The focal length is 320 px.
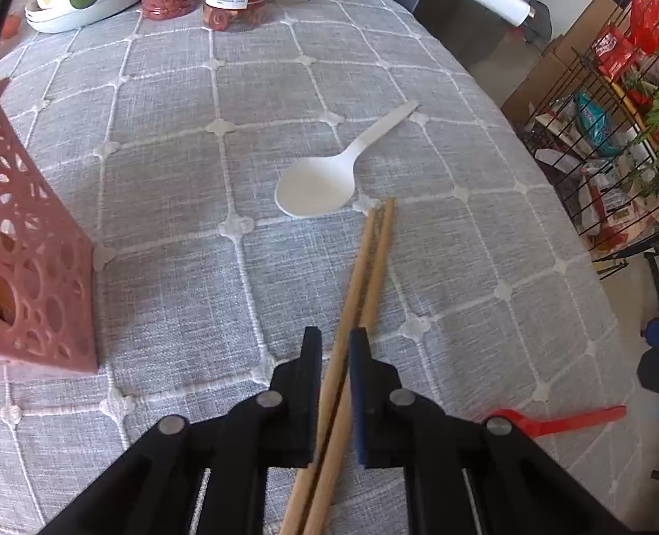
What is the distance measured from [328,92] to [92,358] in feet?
0.708

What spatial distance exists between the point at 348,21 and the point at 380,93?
0.124 metres

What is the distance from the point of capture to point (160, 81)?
170 millimetres

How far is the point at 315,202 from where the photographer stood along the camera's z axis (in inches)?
5.90

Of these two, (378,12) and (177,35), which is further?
(378,12)

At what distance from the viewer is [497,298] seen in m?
0.170

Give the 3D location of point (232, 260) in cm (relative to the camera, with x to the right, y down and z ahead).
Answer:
(-4.5, -0.3, 14.2)

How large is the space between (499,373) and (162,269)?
0.599 ft

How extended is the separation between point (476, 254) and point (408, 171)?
0.220 feet

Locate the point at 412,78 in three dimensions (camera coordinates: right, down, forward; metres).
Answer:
(0.072, -0.166, 0.235)

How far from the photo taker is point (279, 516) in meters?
0.103

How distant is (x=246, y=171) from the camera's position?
16.1cm

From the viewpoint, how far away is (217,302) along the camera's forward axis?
0.438ft

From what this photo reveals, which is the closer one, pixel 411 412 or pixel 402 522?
pixel 411 412

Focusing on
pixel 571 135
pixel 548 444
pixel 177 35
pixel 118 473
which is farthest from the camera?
pixel 571 135

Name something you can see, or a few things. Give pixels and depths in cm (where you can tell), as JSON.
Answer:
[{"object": "grey checked tablecloth", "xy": [168, 166], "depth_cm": 15.0}, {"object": "pink perforated holder", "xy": [13, 269]}, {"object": "white spoon", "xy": [328, 182], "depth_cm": 16.0}]

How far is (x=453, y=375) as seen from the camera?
146 millimetres

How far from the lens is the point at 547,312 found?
0.578ft
